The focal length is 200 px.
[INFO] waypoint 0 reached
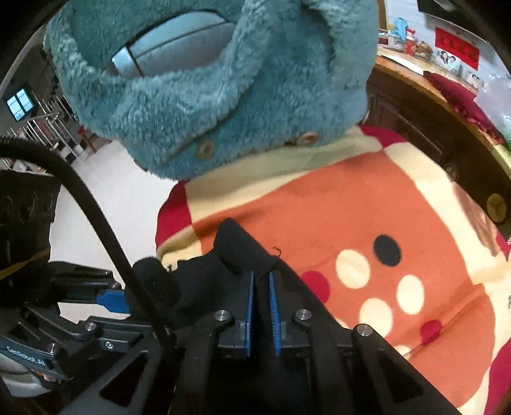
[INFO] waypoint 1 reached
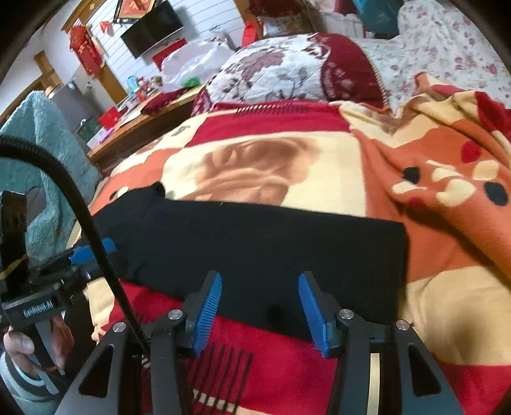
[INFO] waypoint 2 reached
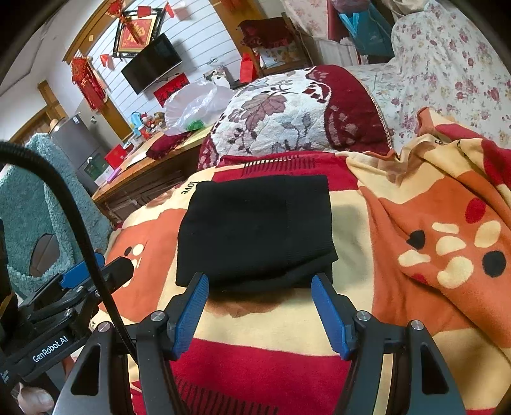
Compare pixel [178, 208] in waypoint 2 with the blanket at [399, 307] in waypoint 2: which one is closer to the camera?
the blanket at [399, 307] in waypoint 2
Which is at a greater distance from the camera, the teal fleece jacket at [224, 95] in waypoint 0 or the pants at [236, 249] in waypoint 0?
the teal fleece jacket
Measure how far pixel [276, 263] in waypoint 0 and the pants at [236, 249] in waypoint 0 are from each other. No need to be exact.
3 centimeters
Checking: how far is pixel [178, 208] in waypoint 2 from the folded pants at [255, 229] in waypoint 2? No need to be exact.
25 centimeters
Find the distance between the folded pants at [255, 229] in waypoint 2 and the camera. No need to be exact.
23 centimeters
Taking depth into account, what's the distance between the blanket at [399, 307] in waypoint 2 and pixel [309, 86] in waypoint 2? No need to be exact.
54 centimeters
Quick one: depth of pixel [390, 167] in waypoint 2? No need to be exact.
30 centimeters
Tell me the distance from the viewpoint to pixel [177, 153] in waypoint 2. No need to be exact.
77 centimeters
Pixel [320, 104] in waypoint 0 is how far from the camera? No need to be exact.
17 centimeters
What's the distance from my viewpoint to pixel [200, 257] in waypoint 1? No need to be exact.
20 centimeters
